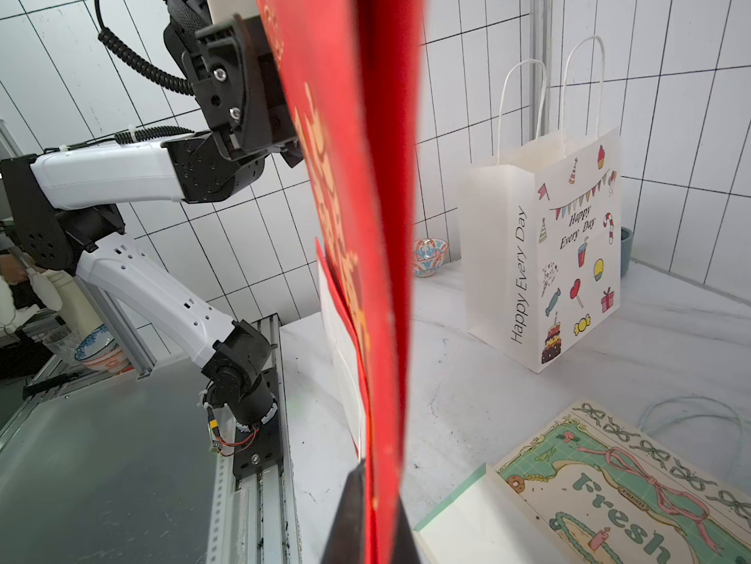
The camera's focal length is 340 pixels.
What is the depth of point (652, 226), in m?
0.629
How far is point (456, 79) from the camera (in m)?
0.715
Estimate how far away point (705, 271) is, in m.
0.569
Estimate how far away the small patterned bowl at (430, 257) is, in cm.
82.7
